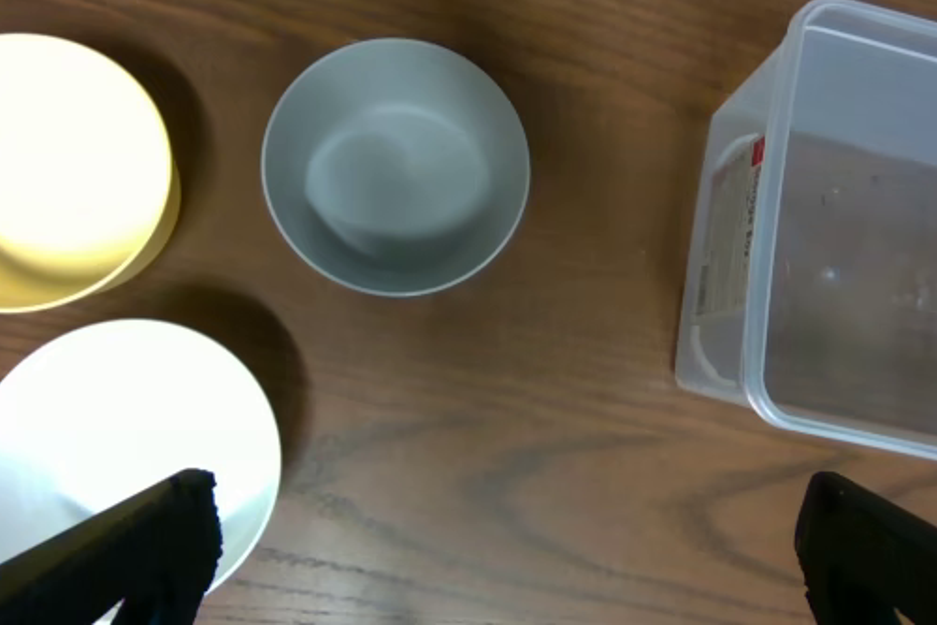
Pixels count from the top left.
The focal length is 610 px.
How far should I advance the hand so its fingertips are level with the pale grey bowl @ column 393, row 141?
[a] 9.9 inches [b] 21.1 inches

a

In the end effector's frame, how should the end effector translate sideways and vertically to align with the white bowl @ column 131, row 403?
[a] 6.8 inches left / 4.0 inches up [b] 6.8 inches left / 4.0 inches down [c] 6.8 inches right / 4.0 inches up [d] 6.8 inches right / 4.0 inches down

b

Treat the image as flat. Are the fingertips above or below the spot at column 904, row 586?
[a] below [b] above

b

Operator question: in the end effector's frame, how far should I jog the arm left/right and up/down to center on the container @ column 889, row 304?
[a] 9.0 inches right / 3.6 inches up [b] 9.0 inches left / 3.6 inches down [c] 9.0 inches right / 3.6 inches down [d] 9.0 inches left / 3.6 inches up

c

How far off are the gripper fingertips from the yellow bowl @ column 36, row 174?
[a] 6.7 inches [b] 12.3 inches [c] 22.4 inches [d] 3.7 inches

b

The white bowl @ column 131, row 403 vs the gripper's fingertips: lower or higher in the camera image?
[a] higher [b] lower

a

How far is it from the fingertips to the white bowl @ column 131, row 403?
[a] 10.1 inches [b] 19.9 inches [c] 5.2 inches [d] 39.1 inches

a

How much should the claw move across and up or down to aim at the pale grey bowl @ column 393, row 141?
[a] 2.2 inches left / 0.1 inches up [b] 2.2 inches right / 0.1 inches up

a

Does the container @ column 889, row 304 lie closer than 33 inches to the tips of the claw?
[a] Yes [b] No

a

